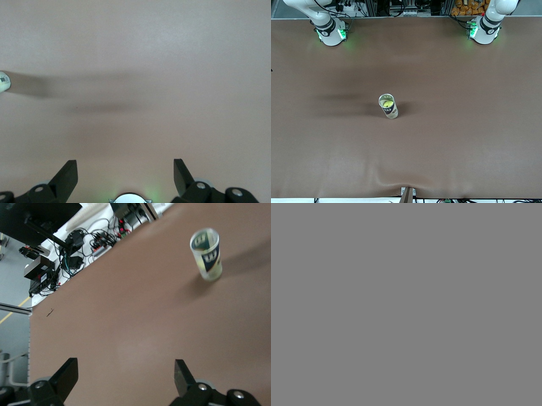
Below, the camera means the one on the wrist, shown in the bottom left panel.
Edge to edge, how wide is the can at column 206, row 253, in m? 0.076 m
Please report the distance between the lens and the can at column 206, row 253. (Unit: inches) 17.7 in
